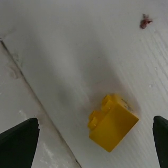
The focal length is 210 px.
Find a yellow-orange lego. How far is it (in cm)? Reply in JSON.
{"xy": [113, 121], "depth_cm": 14.2}
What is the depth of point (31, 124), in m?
0.135
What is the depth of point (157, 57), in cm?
16.1
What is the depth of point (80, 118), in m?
0.172
